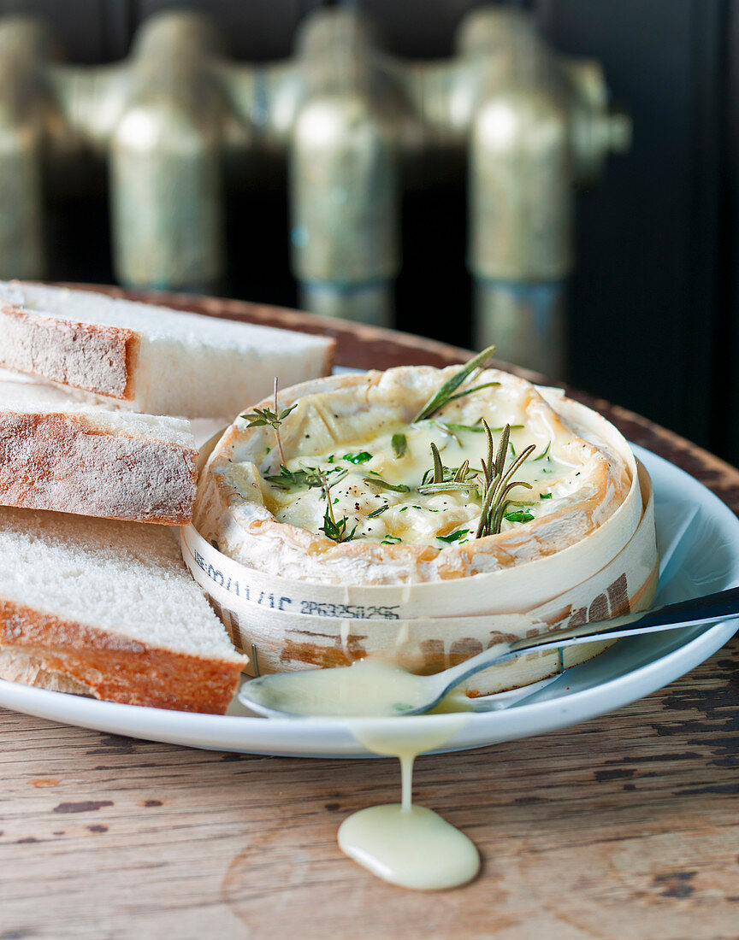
Query: For this photo, is the baked camembert cheese seen at (410,478) or the cheese dripping from spoon seen at (405,824) closer to the camera? Answer in a sentence.
Result: The closer one is the cheese dripping from spoon.
Query: How much length does the baked camembert cheese seen at (410,478) have? Tell me briefly.
Result: Best guess, 11.0 cm.
